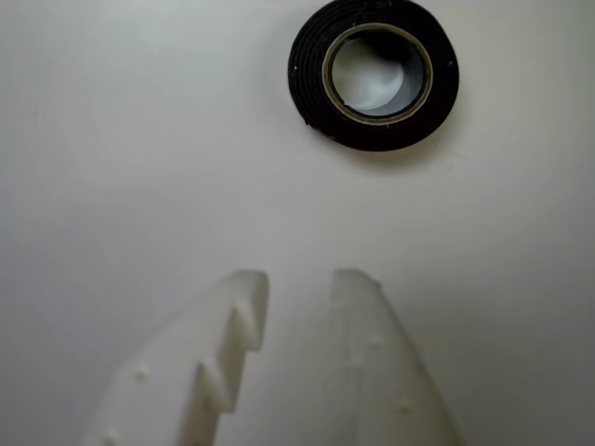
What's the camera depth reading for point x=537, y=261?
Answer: Approximately 0.167 meters
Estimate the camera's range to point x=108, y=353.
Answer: Approximately 0.168 meters
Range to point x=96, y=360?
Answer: Approximately 0.167 meters
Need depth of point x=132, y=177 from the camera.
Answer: Approximately 0.168 meters
